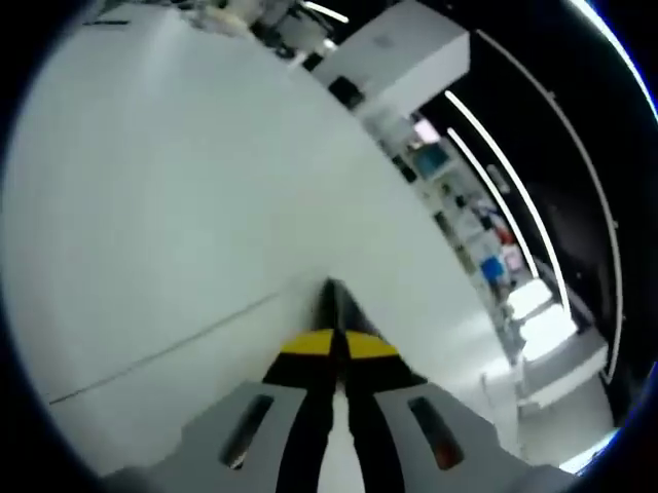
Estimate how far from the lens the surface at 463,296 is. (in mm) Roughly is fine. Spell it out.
Five hundred eighty millimetres.
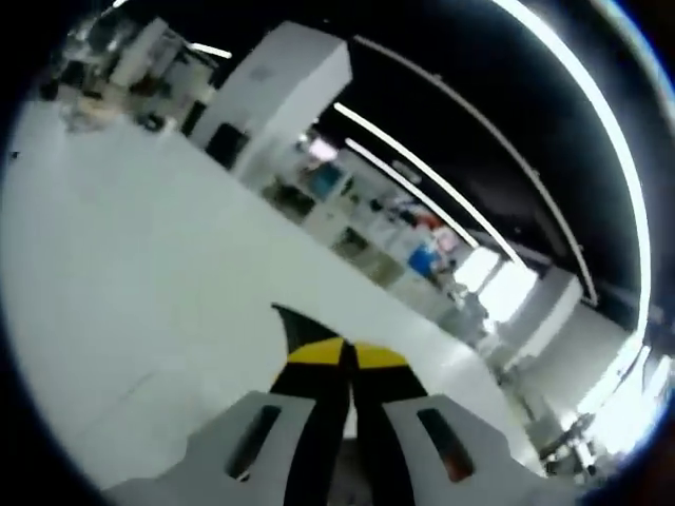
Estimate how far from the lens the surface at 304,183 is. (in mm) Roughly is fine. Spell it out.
Two thousand three hundred fifty-five millimetres.
